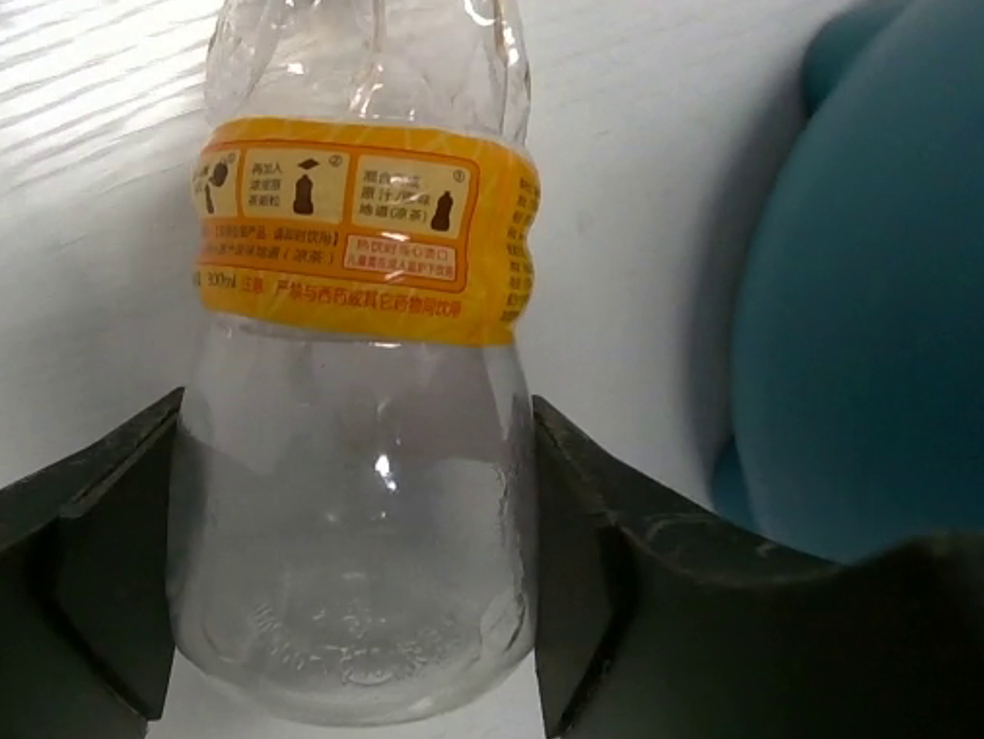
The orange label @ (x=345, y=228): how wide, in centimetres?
2.9

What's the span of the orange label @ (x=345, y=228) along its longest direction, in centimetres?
5.0

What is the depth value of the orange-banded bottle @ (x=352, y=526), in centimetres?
11.1

